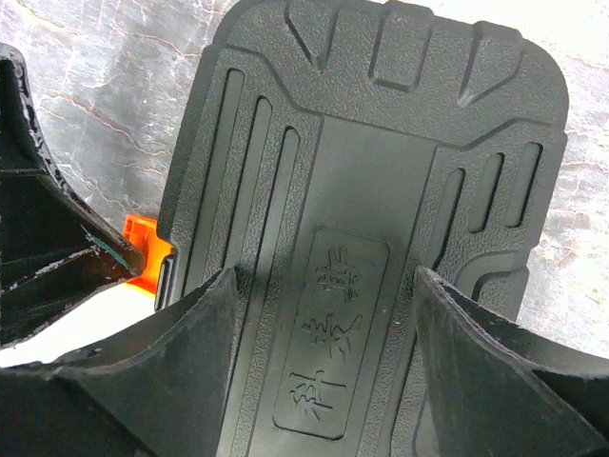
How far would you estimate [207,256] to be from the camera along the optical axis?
154 mm

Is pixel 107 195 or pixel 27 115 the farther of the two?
pixel 107 195

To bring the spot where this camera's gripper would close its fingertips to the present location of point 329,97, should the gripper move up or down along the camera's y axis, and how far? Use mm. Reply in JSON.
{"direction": "up", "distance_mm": 63}

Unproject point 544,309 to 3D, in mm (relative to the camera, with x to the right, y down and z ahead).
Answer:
(128, 43, 210)

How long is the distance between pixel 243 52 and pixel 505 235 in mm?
113

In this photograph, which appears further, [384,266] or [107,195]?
[107,195]

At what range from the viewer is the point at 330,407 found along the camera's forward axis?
0.510ft

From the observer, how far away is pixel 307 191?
0.483 feet

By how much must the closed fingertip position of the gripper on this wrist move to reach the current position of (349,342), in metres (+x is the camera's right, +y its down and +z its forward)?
(0.009, 0.025, 0.003)

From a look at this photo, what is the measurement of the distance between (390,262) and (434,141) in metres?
0.045

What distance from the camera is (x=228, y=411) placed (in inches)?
6.28

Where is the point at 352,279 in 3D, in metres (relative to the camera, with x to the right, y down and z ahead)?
(0.018, 0.019, 0.149)

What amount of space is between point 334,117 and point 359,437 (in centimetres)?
12.0

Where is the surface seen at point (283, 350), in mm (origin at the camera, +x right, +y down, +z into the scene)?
(-8, 46, 155)

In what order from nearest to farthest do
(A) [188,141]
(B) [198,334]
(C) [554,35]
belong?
(B) [198,334] < (A) [188,141] < (C) [554,35]

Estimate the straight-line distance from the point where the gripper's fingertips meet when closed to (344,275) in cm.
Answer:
0.7

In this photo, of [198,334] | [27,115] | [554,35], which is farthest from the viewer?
[554,35]

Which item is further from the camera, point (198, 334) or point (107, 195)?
point (107, 195)

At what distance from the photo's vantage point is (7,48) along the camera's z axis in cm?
11.9

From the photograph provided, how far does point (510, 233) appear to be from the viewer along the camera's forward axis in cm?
14.1

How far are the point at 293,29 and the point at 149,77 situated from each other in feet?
0.341

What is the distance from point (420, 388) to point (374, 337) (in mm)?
27

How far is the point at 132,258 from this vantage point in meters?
0.205

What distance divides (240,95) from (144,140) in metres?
0.092

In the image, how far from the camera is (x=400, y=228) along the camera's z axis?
14.6 cm

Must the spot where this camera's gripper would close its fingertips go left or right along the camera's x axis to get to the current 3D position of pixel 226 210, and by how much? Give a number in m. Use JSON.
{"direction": "left", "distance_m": 0.036}

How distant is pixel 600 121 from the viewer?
0.199 m
